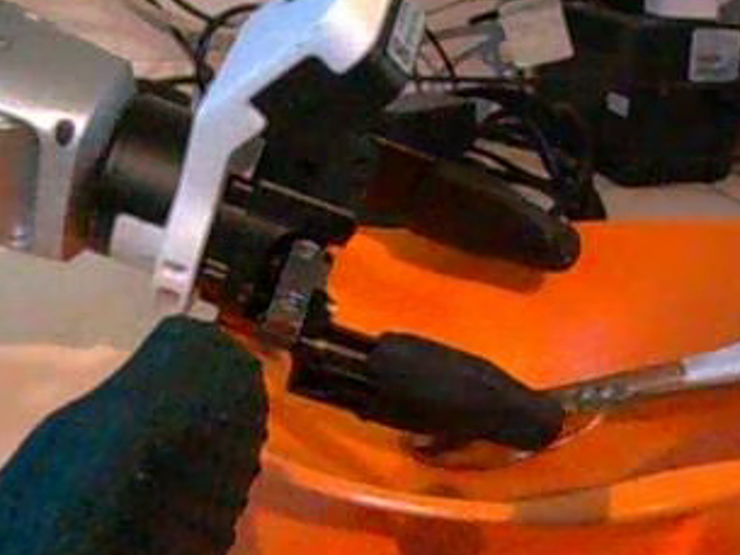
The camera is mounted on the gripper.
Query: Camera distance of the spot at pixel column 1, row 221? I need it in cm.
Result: 27.1 centimeters.
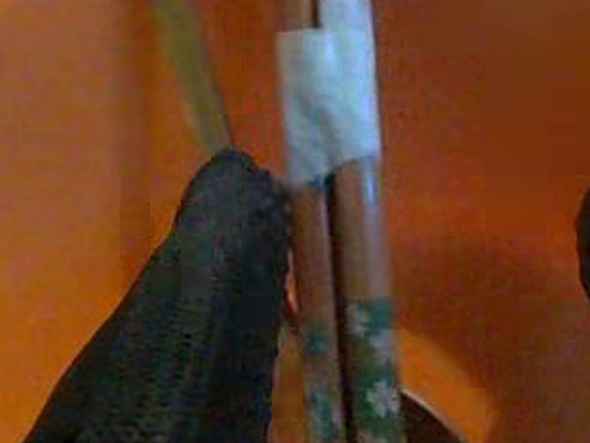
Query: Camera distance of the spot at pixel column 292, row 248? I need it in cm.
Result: 9.7 centimeters.
